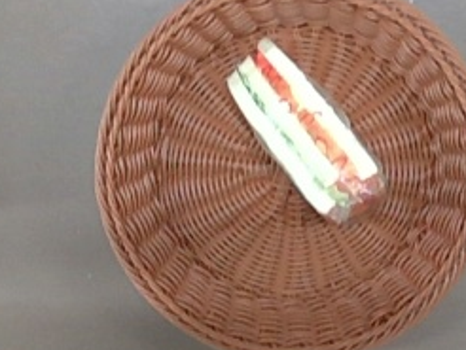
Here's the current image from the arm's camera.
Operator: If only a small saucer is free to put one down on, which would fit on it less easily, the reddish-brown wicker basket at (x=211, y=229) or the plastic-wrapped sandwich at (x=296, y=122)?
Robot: the reddish-brown wicker basket
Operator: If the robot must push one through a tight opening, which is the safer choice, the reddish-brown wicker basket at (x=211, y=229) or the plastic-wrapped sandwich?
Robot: the plastic-wrapped sandwich
